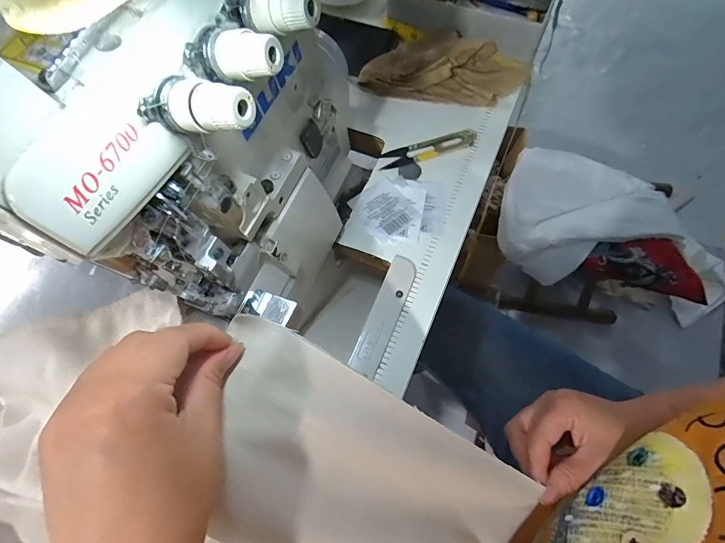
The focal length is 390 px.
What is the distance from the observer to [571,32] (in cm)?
161.3

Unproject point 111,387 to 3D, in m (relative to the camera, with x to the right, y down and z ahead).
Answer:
(-0.104, 0.048, 0.162)

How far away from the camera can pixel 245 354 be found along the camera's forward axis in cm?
23.8

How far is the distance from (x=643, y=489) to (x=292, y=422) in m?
0.238

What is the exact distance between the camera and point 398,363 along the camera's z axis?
1.081ft

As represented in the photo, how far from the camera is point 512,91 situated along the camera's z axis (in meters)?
0.448

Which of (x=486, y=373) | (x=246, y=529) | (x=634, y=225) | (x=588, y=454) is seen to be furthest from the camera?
(x=634, y=225)

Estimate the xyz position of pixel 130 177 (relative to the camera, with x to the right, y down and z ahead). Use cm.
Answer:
(-10.4, -4.2, 17.6)

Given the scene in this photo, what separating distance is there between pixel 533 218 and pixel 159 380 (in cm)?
83.5

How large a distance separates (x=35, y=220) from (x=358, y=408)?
7.54 inches

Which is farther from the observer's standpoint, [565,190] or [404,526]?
[565,190]

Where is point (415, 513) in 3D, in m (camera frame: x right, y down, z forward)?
(0.036, 0.164, 0.265)

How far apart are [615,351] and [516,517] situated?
101.5 centimetres

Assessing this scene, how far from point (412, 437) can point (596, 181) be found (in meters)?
0.876

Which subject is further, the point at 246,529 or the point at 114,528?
the point at 246,529

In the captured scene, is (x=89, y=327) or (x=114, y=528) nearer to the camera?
(x=114, y=528)

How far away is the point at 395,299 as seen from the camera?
34.7 centimetres

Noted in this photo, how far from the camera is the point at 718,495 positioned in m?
0.220

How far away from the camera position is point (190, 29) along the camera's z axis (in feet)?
0.610

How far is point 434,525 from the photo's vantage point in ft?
0.882

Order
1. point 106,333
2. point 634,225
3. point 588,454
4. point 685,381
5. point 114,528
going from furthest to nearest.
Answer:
1. point 685,381
2. point 634,225
3. point 588,454
4. point 106,333
5. point 114,528

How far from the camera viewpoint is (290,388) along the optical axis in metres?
0.240

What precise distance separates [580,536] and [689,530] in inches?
2.63
